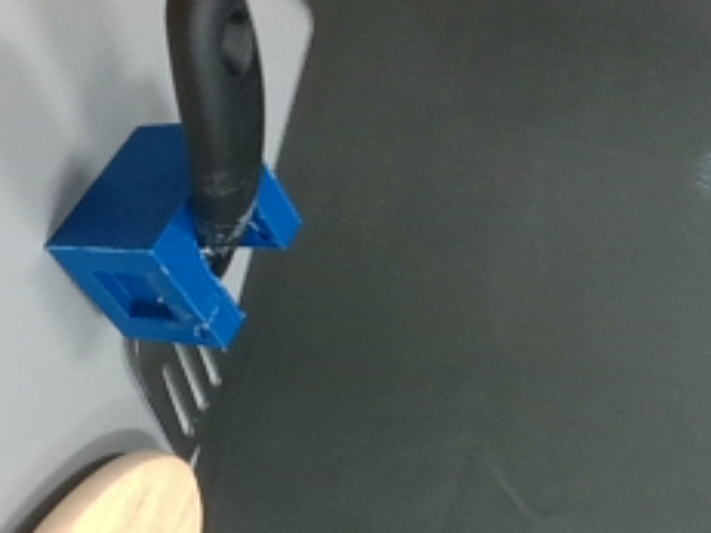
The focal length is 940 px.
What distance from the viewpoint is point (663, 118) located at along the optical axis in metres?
0.479

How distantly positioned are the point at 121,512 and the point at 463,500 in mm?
233

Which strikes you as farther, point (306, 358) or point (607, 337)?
point (306, 358)

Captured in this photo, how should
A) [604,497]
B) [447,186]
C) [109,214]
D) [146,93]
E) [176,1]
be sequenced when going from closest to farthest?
[176,1] < [109,214] < [146,93] < [604,497] < [447,186]

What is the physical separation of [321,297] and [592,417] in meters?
0.161

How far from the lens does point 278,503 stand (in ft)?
1.692

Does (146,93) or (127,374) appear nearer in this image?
(146,93)

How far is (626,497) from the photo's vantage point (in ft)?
1.505

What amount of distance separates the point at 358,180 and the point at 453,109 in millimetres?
66

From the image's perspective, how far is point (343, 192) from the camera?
1.752 ft

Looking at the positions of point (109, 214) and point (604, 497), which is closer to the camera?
point (109, 214)

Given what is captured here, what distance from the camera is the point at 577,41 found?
1.636ft

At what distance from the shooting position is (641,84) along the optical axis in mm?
485

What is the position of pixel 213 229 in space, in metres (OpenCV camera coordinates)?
(-0.036, -0.009, 0.241)

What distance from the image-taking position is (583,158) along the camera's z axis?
489mm

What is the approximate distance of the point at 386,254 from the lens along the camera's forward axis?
20.50 inches

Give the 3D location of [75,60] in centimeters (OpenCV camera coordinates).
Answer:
(-7.3, -5.4, 25.0)

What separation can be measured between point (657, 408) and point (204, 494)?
9.89 inches

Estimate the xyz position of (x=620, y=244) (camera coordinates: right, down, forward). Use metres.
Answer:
(0.134, -0.011, 0.478)

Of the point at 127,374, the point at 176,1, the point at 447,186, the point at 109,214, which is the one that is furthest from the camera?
the point at 447,186

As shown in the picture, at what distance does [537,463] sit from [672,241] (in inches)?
5.11

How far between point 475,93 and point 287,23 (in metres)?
0.179

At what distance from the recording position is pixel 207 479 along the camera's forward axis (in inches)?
20.92
